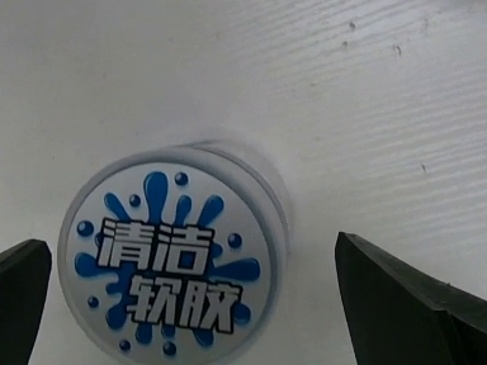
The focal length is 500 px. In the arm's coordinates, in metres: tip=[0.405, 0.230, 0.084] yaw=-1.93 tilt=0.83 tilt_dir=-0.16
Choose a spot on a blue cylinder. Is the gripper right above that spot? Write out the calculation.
Blue cylinder: at (174, 262)
Spot straight below the gripper: (191, 248)
Offset right in the picture ≈ -0.001 m
Offset up in the picture ≈ 0.000 m
Picture right, in the arm's axes = (cos(yaw), sin(yaw)) = (cos(-1.93), sin(-1.93)) = (-0.352, -0.936)
Picture up, in the arm's axes = (-sin(yaw), cos(yaw)) = (0.936, -0.352)
Move = offset right * picture right + offset up * picture up = -0.001 * (-0.352, -0.936) + 0.000 * (0.936, -0.352) = (0.000, 0.001) m
New position = tip + move = (0.405, 0.230) + (0.000, 0.001) = (0.405, 0.231) m
Length of the move = sqrt(0.000^2 + 0.001^2) = 0.001 m
Lined up (within 0.02 m)? 0.001 < 0.02, so yes
